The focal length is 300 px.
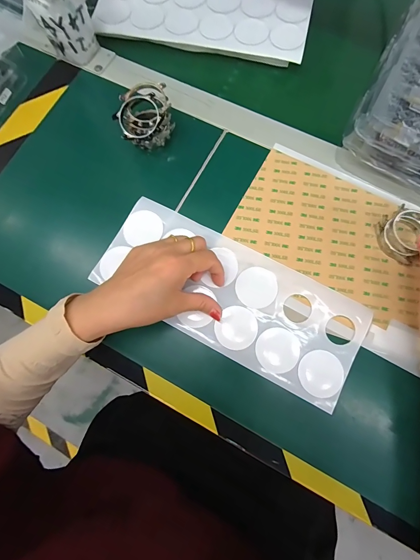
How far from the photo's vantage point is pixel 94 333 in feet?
0.83

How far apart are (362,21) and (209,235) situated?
1.688ft

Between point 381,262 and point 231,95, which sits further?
point 231,95

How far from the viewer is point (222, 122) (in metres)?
0.36

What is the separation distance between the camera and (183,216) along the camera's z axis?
0.33 m

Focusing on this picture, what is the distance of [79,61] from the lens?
1.275ft

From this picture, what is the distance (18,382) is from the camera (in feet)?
0.85

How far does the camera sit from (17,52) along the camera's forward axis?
1.234 feet

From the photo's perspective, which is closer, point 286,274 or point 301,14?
point 286,274

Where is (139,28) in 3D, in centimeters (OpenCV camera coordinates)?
(-9.5, -33.8, 39.2)

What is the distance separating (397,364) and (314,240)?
0.15 meters

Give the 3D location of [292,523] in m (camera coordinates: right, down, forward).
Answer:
(0.104, 0.301, 0.375)

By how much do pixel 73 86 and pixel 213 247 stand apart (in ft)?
0.97

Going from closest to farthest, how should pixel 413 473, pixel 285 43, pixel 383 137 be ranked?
pixel 413 473 → pixel 383 137 → pixel 285 43

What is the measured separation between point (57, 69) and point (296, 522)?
673 millimetres

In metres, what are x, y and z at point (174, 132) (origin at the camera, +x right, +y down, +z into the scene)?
(-0.043, -0.180, 0.360)

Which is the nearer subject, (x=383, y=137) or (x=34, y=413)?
(x=383, y=137)

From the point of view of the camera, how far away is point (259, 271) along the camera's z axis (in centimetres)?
31.2

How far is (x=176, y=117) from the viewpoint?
0.35 meters

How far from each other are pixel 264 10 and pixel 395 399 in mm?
497

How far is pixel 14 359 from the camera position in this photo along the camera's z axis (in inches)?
10.25

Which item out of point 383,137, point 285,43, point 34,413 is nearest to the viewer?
point 383,137

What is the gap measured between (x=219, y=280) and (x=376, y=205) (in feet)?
0.64
